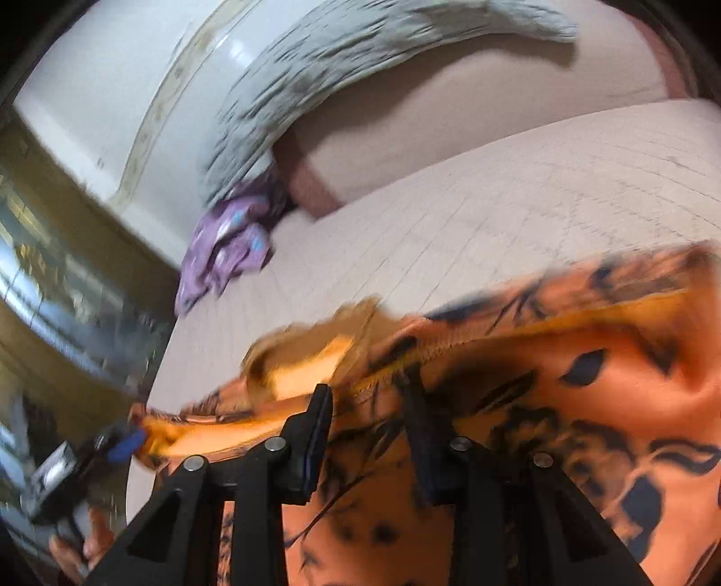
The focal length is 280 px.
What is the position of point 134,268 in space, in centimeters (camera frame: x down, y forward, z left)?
(-20.3, 85.6, 97.4)

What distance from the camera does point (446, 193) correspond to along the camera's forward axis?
250 mm

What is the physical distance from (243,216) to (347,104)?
0.246m

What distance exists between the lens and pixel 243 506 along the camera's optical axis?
4.9 centimetres

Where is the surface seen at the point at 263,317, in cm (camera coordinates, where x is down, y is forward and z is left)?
(0.2, 34.1, 13.1)

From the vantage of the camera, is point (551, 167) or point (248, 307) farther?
point (248, 307)

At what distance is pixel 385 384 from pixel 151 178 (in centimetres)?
118.1

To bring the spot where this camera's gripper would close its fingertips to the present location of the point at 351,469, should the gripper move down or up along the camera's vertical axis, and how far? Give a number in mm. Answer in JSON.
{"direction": "down", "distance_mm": 31}

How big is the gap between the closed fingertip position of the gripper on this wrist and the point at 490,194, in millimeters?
196

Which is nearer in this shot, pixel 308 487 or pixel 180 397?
pixel 308 487

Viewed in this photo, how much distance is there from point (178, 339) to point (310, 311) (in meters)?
0.598

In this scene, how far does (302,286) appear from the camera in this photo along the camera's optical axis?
0.324 m

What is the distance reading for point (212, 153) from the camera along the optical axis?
13.34 inches

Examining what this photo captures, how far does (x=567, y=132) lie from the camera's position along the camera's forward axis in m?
0.184

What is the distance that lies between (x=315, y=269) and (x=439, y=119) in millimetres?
261

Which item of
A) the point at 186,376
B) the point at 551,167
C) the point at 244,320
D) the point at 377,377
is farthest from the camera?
the point at 186,376

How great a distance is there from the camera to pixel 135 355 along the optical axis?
2.655ft

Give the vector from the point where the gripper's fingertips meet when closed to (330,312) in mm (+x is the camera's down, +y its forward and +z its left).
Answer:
(-40, 126, 33)

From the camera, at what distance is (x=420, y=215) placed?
0.252 m

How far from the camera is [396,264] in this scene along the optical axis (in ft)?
0.760

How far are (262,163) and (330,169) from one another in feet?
0.665

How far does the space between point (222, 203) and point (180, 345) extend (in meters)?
0.395

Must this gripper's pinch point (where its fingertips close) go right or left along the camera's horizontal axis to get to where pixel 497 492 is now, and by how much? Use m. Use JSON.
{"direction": "right", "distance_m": 0.032}

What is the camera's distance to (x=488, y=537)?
40 millimetres

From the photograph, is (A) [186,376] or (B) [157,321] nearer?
(A) [186,376]

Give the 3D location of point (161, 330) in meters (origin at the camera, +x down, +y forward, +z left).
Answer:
(0.059, 0.926, 0.847)

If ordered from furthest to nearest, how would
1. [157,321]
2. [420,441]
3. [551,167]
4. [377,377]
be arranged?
[157,321]
[551,167]
[377,377]
[420,441]
